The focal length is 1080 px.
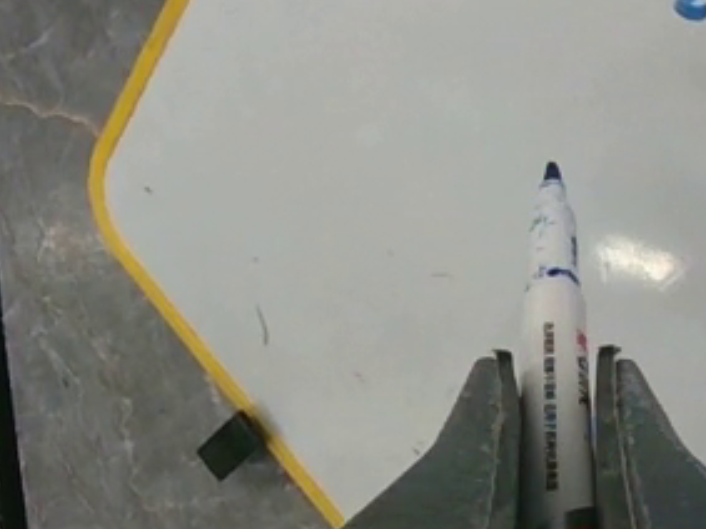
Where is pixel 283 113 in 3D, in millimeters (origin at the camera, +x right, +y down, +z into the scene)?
(-18, -41, 307)

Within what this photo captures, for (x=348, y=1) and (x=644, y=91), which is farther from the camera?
(x=348, y=1)

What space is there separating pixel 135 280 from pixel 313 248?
10.4cm

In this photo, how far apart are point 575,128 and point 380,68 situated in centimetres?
5.7

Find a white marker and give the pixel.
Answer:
(555,313)

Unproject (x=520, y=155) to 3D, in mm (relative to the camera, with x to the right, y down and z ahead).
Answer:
(41, -26, 261)

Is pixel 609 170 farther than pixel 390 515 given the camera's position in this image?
Yes

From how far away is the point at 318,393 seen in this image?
332 mm

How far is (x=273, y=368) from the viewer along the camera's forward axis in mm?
341

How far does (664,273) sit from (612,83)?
0.046m

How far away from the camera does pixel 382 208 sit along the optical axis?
0.966ft

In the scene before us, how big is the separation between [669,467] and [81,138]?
0.345 m

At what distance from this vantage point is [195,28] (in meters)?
0.318

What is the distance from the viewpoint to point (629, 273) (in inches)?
9.89

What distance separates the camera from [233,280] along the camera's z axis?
34.1 centimetres

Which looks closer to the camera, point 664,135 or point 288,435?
point 664,135

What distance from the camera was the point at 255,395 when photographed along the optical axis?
1.149 feet

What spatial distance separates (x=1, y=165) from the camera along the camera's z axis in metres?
0.415
